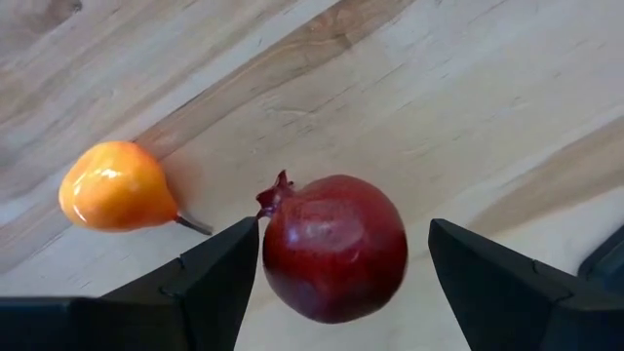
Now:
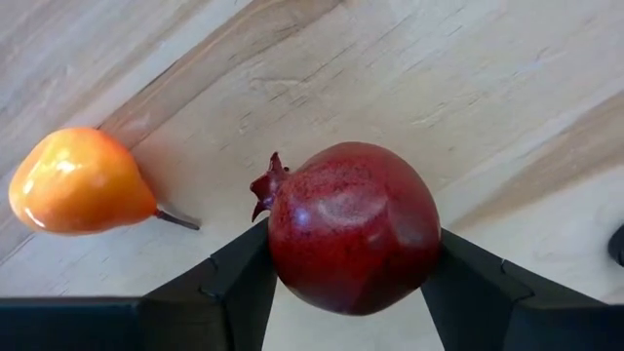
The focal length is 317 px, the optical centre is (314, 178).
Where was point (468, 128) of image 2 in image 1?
[451, 160]
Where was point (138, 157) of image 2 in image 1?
[166, 168]
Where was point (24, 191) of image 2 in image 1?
[74, 192]
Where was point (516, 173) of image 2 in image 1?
[493, 202]
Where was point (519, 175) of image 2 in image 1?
[496, 204]
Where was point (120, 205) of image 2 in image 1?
[148, 209]
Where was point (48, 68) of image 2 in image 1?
[97, 90]
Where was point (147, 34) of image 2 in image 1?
[182, 67]
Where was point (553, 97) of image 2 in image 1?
[526, 139]
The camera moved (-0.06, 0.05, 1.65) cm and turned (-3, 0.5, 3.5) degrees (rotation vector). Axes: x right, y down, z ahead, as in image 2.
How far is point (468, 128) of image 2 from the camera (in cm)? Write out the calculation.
Match in image 1: (451, 160)
Lens distortion: small
Corrected for the turn = (451, 160) rotated by (3, -0.5, -3.5) degrees = (447, 135)
Shift in x = 447 - 468 = -21 px
Pixels from centre = 447 - 314 = 133 px
Depth = (focal length * move right - pixels from centre * move ahead) / shift = (317 * (-0.06) - 133 * 1.65) / (-21) = (-19.02 - 219.45) / (-21) = -238.47 / (-21) = 11.4 cm
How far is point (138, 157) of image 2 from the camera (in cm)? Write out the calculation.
Match in image 1: (166, 168)
Lens distortion: small
Corrected for the turn = (166, 168) rotated by (3, -0.5, -3.5) degrees = (161, 160)
Shift in x = 161 - 138 = 23 px
Pixels from centre = 161 - 314 = -153 px
Depth = (focal length * move right - pixels from centre * move ahead) / shift = (317 * (-0.06) - (-153) * 1.65) / 23 = (-19.02 - (-252.45)) / 23 = 233.43 / 23 = 10.1 cm
